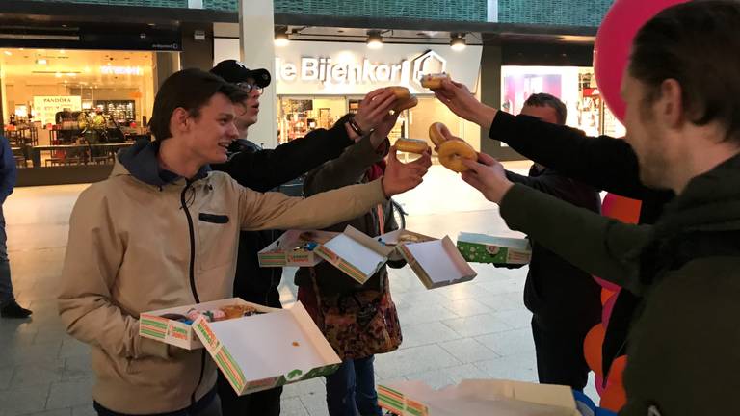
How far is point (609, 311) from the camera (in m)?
2.12
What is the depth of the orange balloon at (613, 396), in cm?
161.1
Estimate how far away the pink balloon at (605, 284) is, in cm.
215.0
